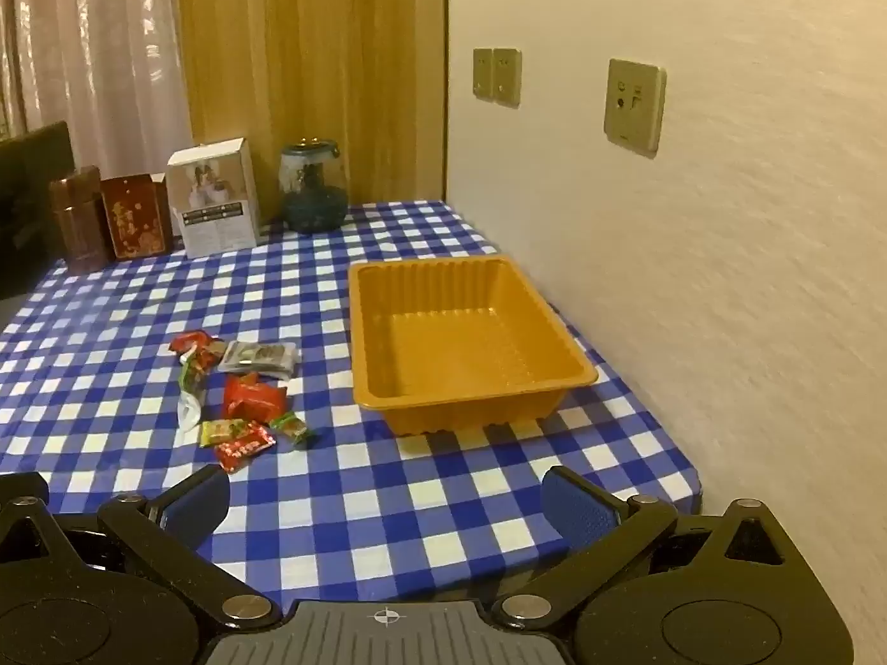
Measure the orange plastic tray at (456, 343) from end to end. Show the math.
Actual size ≈ 21.5 cm
Opposite edges: (352, 351), (570, 335)
Apparent size = √((570 − 352)² + (351 − 335)²) = 219 px
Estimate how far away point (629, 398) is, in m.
0.462
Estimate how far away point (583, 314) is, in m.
0.555
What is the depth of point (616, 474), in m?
0.383
